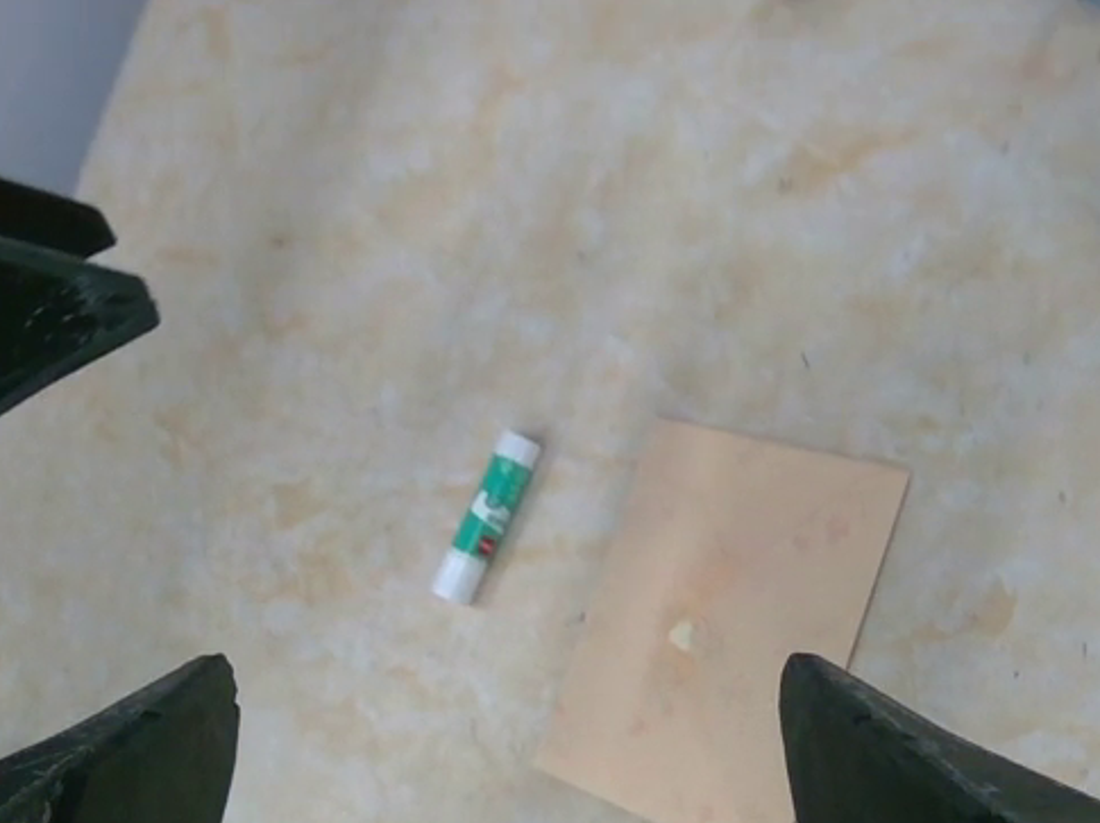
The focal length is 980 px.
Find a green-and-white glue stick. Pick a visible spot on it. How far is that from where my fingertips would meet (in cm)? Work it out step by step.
Where the fingertips would meet: pixel (507, 673), depth: about 14.9 cm
Green-and-white glue stick: pixel (515, 452), depth: about 45.0 cm
Ahead = object depth - fingertip depth = 45.0 - 14.9 = 30.1 cm
Right of the fingertips: about -0.4 cm
Down from the fingertips: about -5.9 cm
Straight-line distance = sqrt(ahead^2 + right^2 + down^2) = sqrt(30.1^2 + (-0.4)^2 + (-5.9)^2) = 30.7 cm
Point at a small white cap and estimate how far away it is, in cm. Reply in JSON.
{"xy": [457, 581], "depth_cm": 45.0}
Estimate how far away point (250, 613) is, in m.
0.532
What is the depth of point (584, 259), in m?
0.475
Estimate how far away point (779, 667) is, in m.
0.380
